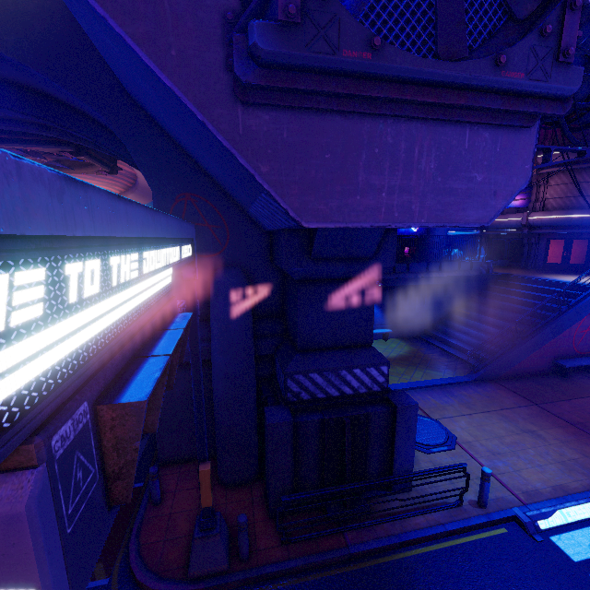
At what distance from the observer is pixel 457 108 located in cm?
404

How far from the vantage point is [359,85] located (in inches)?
130

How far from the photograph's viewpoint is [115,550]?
6.93 metres

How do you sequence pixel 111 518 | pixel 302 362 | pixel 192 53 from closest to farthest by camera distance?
pixel 111 518 → pixel 192 53 → pixel 302 362

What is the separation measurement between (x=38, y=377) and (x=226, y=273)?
26.3ft

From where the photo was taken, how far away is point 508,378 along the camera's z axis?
1488 cm

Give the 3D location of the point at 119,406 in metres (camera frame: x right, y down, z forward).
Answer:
(-0.82, 0.52, 1.38)

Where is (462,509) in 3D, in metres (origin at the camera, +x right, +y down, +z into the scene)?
(4.38, 5.61, 7.73)

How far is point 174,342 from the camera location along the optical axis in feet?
7.13

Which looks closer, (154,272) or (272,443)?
(154,272)

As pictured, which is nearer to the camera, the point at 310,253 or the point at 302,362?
the point at 310,253

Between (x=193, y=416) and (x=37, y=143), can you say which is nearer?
(x=193, y=416)

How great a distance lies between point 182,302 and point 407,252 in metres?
23.3

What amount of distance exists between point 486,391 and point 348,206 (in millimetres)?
13618

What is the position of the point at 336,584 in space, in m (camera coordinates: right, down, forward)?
(0.89, 6.12, 6.23)

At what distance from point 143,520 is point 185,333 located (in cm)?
742

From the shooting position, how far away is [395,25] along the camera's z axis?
351 cm

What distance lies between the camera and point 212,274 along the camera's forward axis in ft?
29.4

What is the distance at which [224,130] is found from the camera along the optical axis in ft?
12.4

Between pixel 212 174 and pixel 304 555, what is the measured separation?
9401 millimetres

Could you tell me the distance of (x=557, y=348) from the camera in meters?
15.3

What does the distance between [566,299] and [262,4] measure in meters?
20.9

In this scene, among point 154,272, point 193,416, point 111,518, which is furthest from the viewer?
point 193,416
